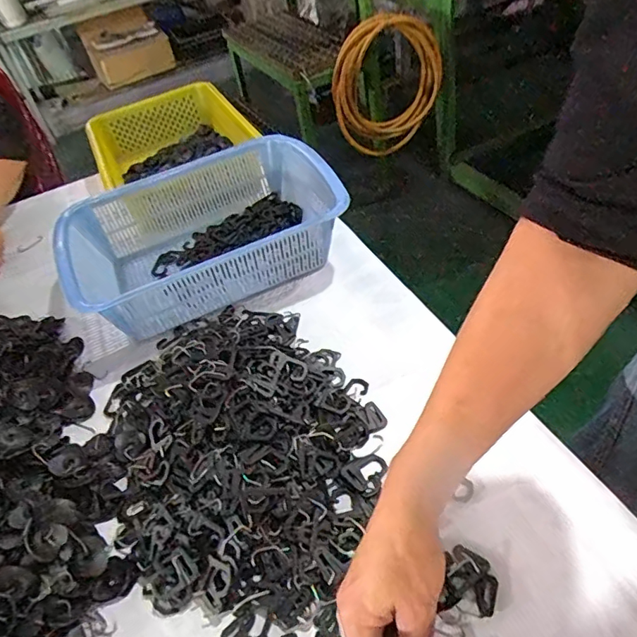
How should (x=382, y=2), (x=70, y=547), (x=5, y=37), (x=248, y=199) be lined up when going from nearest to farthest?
1. (x=70, y=547)
2. (x=248, y=199)
3. (x=382, y=2)
4. (x=5, y=37)

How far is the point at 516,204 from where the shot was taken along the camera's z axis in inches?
78.80

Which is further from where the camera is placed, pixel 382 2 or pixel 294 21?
pixel 294 21

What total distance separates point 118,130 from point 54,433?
68.9cm

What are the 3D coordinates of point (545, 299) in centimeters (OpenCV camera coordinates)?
(13.7, -1.1, 30.8)

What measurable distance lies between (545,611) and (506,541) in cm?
5.5

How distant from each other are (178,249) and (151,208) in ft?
0.244

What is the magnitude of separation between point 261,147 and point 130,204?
0.704 feet

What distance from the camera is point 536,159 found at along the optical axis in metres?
2.012

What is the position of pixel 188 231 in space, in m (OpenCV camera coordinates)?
(-0.213, -0.142, 0.836)

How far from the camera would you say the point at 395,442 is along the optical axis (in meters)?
0.509

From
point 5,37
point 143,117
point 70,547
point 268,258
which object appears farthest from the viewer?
point 5,37

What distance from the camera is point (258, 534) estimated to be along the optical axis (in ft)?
1.430

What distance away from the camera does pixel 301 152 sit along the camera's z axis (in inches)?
28.95

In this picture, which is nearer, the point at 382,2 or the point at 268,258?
the point at 268,258

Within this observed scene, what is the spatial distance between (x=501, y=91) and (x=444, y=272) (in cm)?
70.5

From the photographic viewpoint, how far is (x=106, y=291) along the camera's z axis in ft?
2.502

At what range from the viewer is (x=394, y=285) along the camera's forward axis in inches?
26.38

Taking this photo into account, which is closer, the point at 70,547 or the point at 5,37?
the point at 70,547

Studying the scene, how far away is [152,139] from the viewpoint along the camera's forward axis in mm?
1071

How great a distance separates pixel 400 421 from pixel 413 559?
231mm

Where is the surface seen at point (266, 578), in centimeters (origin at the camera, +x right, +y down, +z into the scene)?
(-4.3, 21.6, 42.4)

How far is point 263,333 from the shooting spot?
2.022ft
